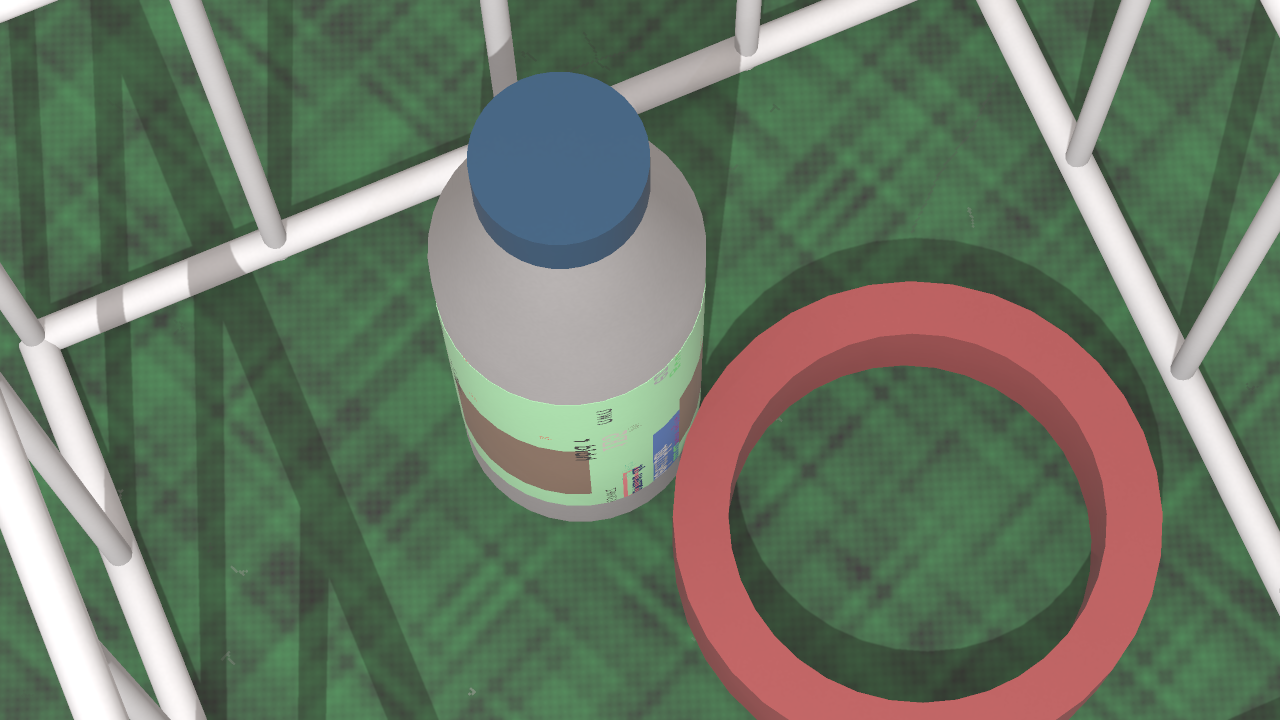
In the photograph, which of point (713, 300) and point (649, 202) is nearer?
point (649, 202)

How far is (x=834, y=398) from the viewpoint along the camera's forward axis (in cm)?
67.6

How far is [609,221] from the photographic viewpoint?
521 millimetres

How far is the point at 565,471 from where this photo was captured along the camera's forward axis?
627mm

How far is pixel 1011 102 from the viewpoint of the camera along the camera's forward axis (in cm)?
69.4

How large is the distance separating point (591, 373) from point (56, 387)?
0.155 metres

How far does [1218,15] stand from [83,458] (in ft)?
0.859

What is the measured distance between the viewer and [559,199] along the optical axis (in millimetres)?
522

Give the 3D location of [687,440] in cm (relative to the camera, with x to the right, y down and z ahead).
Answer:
(1.0, 1.6, 64.9)

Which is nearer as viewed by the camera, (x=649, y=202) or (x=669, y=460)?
(x=649, y=202)

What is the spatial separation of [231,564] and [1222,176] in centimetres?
22.7

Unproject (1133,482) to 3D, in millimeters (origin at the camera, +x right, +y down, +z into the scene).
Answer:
(99, 25, 646)

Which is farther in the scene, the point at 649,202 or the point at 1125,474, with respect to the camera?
the point at 1125,474

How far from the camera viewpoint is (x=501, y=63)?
0.633m

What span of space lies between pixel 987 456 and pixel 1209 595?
0.054m

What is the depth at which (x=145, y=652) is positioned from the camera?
2.147 feet

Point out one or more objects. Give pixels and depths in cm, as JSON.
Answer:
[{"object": "bottle", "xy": [571, 299], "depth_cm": 54.4}]

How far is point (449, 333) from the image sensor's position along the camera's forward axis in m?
0.579
